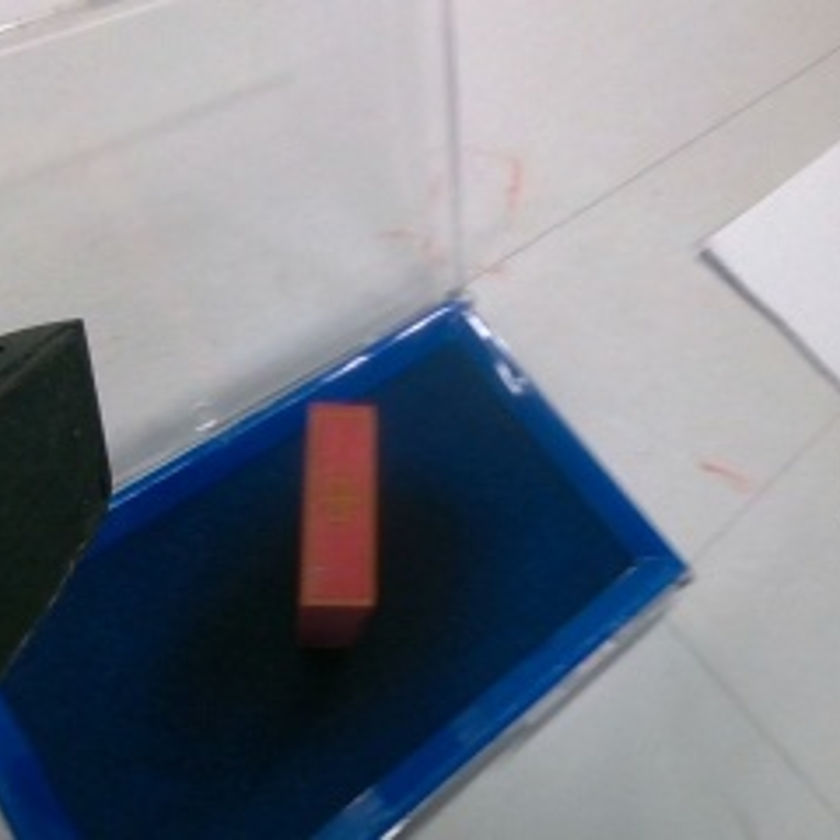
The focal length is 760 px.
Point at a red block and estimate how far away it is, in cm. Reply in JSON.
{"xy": [337, 575], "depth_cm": 11.1}
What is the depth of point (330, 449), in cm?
12.4
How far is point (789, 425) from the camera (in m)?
0.20
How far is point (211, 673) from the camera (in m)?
0.14
